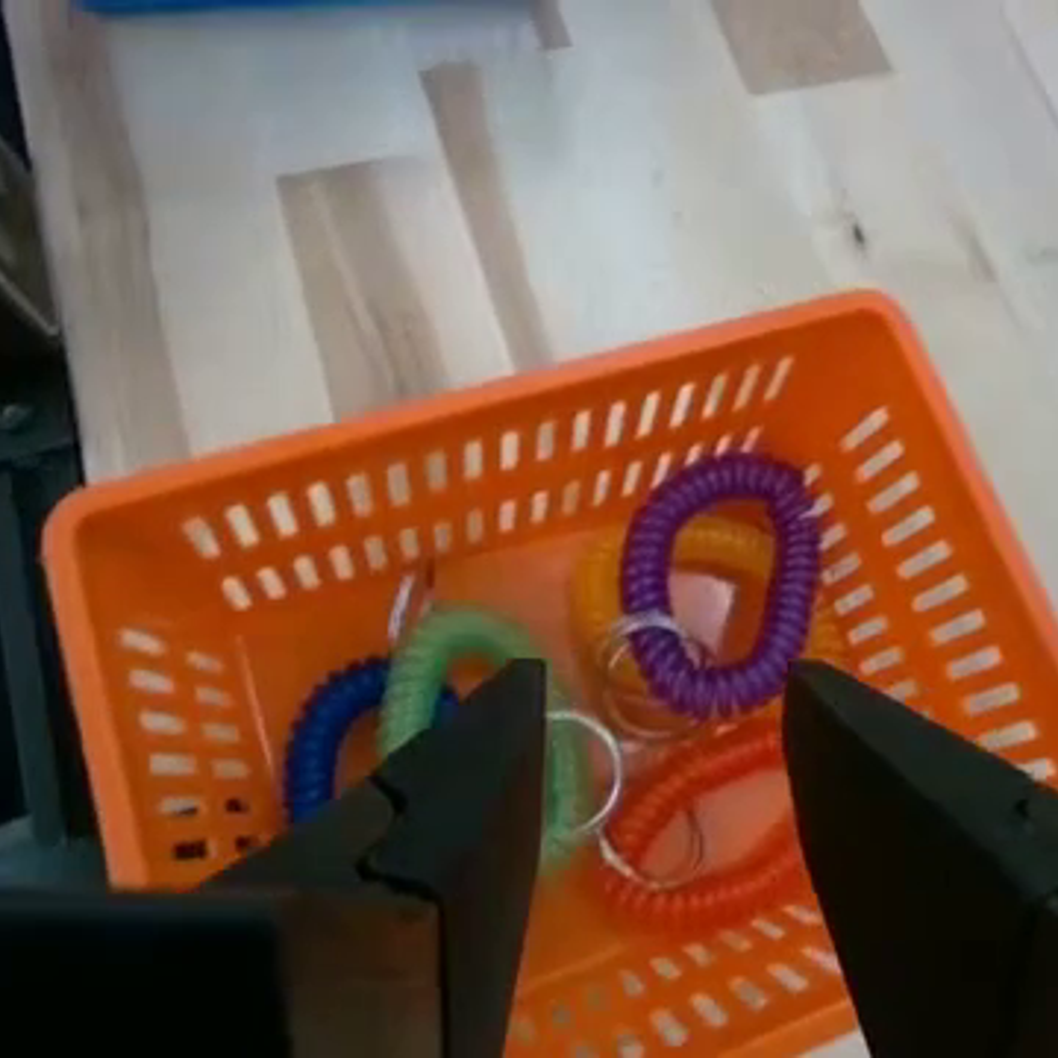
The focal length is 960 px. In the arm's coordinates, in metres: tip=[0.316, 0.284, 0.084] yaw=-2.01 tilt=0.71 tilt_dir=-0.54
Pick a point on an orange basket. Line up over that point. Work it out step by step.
Orange basket: at (233, 559)
Going straight down, the gripper lands at: (590, 774)
Error right in the picture: about -0.069 m
Error up in the picture: about 0.034 m
Picture right, in the arm's axes = (cos(yaw), sin(yaw)) = (cos(-2.01), sin(-2.01)) = (-0.425, -0.905)
Picture up, in the arm's axes = (-sin(yaw), cos(yaw)) = (0.905, -0.425)
Move = error right * picture right + error up * picture up = -0.069 * (-0.425, -0.905) + 0.034 * (0.905, -0.425) = (0.060, 0.048) m
Goal = tip + move = (0.316, 0.284) + (0.060, 0.048) = (0.376, 0.332) m
Distance to move = sqrt(0.060^2 + 0.048^2) = 0.077 m
Lined up before moving (within 0.02 m)? 0.077 >= 0.02, so no
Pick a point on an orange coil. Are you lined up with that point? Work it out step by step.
Orange coil: at (742, 886)
Going straight down, the gripper lands at: (590, 774)
Error right in the picture: about 0.030 m
Error up in the picture: about -0.021 m
Picture right, in the arm's axes = (cos(yaw), sin(yaw)) = (cos(-2.01), sin(-2.01)) = (-0.425, -0.905)
Picture up, in the arm's axes = (-sin(yaw), cos(yaw)) = (0.905, -0.425)
Move = error right * picture right + error up * picture up = 0.030 * (-0.425, -0.905) + (-0.021) * (0.905, -0.425) = (-0.032, -0.018) m
Goal = tip + move = (0.316, 0.284) + (-0.032, -0.018) = (0.284, 0.266) m
Distance to move = sqrt((-0.032)^2 + (-0.018)^2) = 0.037 m
Lined up (within 0.02 m)? 0.037 >= 0.02, so no
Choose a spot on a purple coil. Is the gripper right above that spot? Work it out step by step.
Purple coil: at (709, 692)
Going straight down, the gripper lands at: (590, 774)
Error right in the picture: about 0.021 m
Error up in the picture: about 0.013 m
Picture right, in the arm's axes = (cos(yaw), sin(yaw)) = (cos(-2.01), sin(-2.01)) = (-0.425, -0.905)
Picture up, in the arm's axes = (-sin(yaw), cos(yaw)) = (0.905, -0.425)
Move = error right * picture right + error up * picture up = 0.021 * (-0.425, -0.905) + 0.013 * (0.905, -0.425) = (0.003, -0.025) m
Goal = tip + move = (0.316, 0.284) + (0.003, -0.025) = (0.319, 0.259) m
Distance to move = sqrt(0.003^2 + (-0.025)^2) = 0.025 m
Lined up (within 0.02 m)? 0.025 >= 0.02, so no
